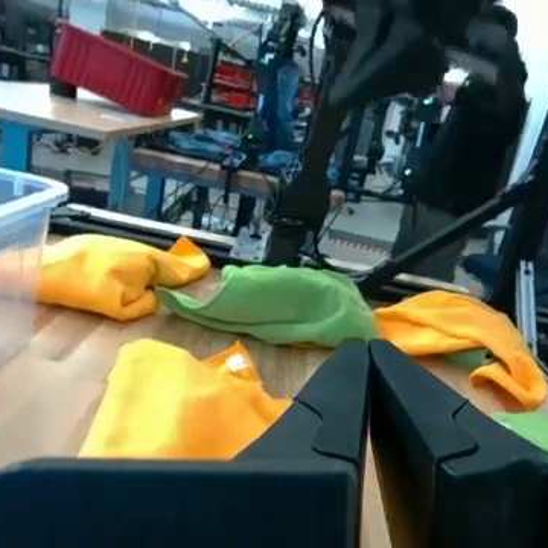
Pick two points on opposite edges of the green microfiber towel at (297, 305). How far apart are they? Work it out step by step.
Real size ≈ 26.1 cm
Opposite edges: (160, 298), (372, 310)
Apparent size = √((372 − 160)² + (310 − 298)²) = 212 px
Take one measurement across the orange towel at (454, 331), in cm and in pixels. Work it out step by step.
Real size ≈ 20.9 cm
Opposite edges: (396, 304), (542, 373)
Apparent size = √((542 − 396)² + (373 − 304)²) = 161 px
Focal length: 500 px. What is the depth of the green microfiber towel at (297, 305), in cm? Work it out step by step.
Depth = focal length × real size / apparent size = 500 × 26.1 / 212 = 61.6 cm
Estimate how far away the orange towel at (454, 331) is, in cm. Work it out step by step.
Depth = focal length × real size / apparent size = 500 × 20.9 / 161 = 64.9 cm
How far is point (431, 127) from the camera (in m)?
1.963
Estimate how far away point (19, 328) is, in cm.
42.8
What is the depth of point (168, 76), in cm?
197.3
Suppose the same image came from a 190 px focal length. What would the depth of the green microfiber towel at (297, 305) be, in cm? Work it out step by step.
Depth = focal length × real size / apparent size = 190 × 26.1 / 212 = 23.4 cm
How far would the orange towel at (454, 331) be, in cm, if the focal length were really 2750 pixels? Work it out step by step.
Depth = focal length × real size / apparent size = 2750 × 20.9 / 161 = 357.0 cm
